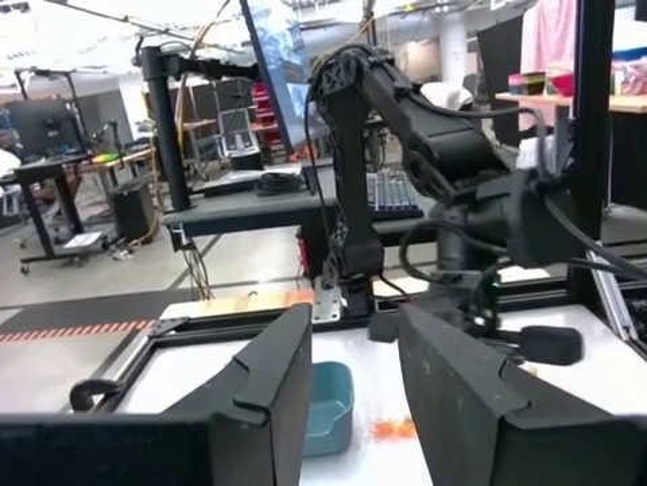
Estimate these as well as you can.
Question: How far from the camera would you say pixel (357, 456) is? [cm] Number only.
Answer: 47.6

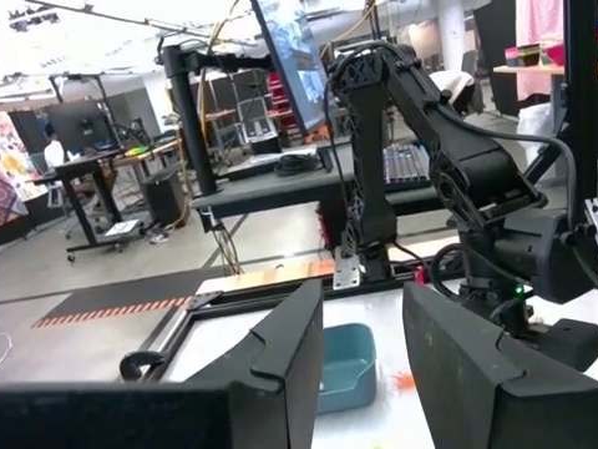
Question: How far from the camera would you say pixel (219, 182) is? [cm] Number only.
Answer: 124.9

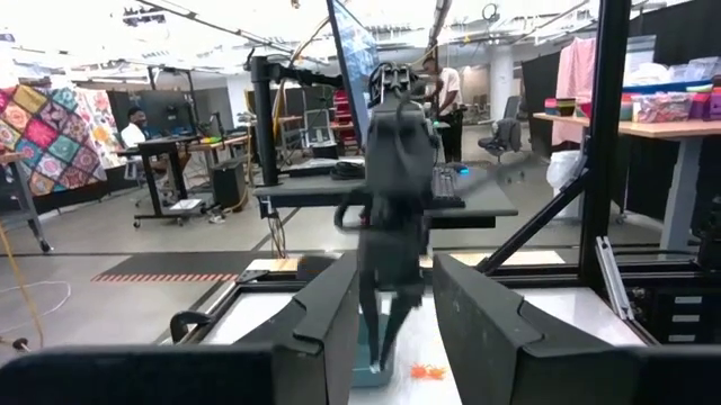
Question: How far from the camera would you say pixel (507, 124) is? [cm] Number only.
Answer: 481.9

